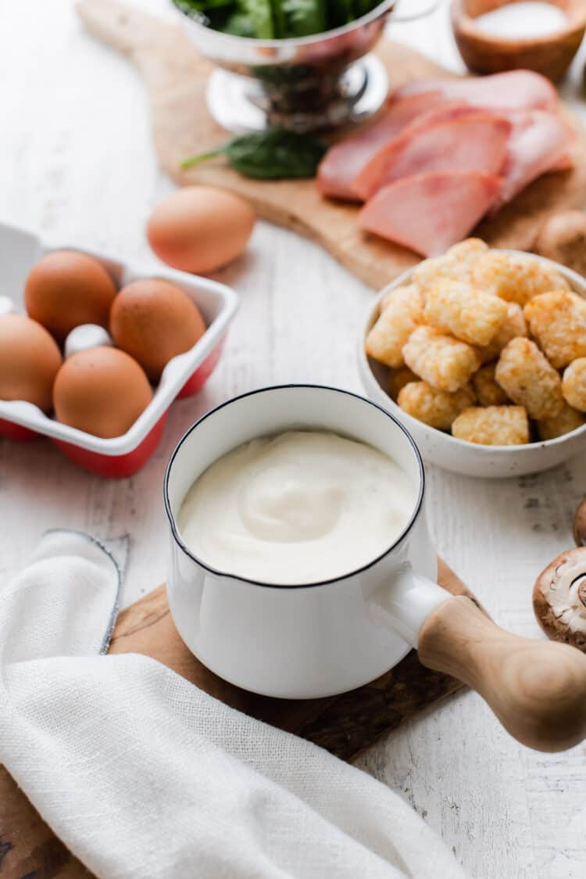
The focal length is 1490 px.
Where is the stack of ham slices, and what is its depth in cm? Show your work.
Location: (447, 156)
Edges: (326, 195), (558, 109)
Size in the image = √((558 − 326)² + (195 − 109)²) = 247 px
Real size ≈ 14.2 cm
Depth = focal length × real size ÷ size in the image = 1490 × 14.2 ÷ 247 = 85.7 cm
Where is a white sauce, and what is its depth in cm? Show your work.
Location: (297, 508)
Edges: (177, 522), (416, 494)
Size in the image = √((416 − 177)² + (522 − 494)²) = 241 px
Real size ≈ 9.9 cm
Depth = focal length × real size ÷ size in the image = 1490 × 9.9 ÷ 241 = 61.2 cm
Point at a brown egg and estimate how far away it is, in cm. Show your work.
Location: (199, 228)
Edges: (148, 238), (254, 219)
Size in the image = √((254 − 148)² + (238 − 219)²) = 108 px
Real size ≈ 6.1 cm
Depth = focal length × real size ÷ size in the image = 1490 × 6.1 ÷ 108 = 84.2 cm
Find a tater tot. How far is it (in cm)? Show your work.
Location: (516, 276)
Edges: (473, 270), (569, 285)
Size in the image = √((569 − 473)² + (285 − 270)²) = 97 px
Real size ≈ 4.7 cm
Depth = focal length × real size ÷ size in the image = 1490 × 4.7 ÷ 97 = 72.2 cm
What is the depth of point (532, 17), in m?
0.954
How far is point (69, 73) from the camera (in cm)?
104.0
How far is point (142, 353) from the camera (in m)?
0.741
